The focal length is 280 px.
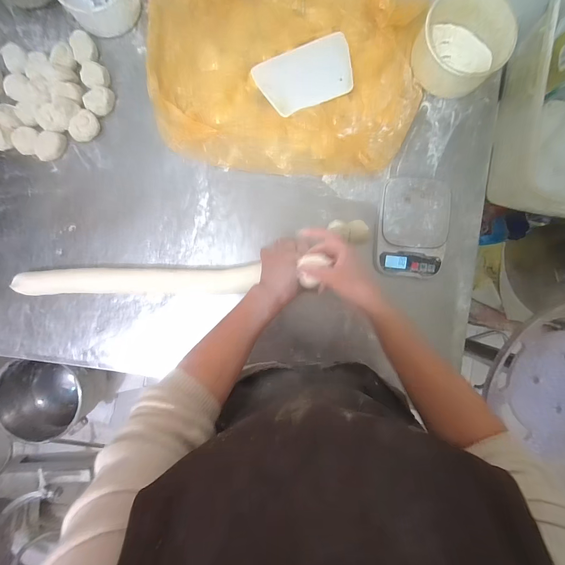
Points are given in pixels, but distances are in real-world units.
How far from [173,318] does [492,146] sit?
2.401ft

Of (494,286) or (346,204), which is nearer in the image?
(346,204)

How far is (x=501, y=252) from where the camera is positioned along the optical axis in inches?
39.84

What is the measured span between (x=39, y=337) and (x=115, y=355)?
14.7 centimetres

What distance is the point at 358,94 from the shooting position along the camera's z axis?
0.528 m

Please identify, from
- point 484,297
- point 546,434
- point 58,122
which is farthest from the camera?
point 484,297

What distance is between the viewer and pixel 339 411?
0.839ft

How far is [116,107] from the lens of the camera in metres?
0.549

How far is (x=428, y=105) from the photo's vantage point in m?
0.562

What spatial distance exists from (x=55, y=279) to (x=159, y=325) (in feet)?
0.643

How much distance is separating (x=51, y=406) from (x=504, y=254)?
1.805 metres

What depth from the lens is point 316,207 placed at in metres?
0.556

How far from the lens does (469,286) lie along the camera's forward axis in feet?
1.872

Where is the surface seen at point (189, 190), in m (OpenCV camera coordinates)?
(-0.180, -0.178, 0.549)

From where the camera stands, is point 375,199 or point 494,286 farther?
point 494,286

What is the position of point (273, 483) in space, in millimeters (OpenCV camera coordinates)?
(-6, 134, 189)

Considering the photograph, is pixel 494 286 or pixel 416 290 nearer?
pixel 416 290

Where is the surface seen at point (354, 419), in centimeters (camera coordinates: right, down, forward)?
(6.3, 11.9, 24.6)

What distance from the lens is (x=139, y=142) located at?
0.550 m

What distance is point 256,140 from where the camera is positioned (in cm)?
53.6

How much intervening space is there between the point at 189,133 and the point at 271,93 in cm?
17.2

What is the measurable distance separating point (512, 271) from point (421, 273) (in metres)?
0.696

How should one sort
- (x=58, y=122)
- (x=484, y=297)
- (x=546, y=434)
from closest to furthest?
(x=58, y=122)
(x=546, y=434)
(x=484, y=297)
